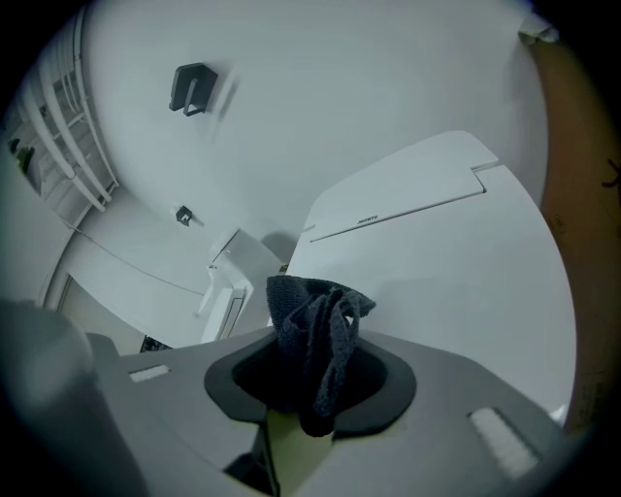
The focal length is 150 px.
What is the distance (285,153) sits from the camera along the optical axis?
445 millimetres

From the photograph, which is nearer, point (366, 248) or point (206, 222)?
point (366, 248)

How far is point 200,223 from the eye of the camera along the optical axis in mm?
1186

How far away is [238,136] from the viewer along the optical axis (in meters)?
0.421

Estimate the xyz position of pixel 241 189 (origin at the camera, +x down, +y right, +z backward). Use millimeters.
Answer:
(-319, -352, -661)

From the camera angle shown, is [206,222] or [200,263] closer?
[206,222]

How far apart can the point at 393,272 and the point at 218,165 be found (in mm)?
800

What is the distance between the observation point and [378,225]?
200 mm

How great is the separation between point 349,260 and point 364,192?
15.1 centimetres

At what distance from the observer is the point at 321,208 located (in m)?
0.366

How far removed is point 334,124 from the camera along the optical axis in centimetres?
32.3

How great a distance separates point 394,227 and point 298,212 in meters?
0.548

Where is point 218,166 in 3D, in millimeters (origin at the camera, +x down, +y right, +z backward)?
(-412, -439, -567)

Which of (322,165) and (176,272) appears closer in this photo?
(322,165)

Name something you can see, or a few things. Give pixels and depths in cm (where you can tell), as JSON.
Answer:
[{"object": "green brush", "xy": [297, 452]}, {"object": "bunched cloth", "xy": [315, 334], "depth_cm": 8.0}]

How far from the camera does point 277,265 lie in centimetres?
79.0

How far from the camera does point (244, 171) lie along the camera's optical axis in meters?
0.559

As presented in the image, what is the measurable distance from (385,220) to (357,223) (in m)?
0.050
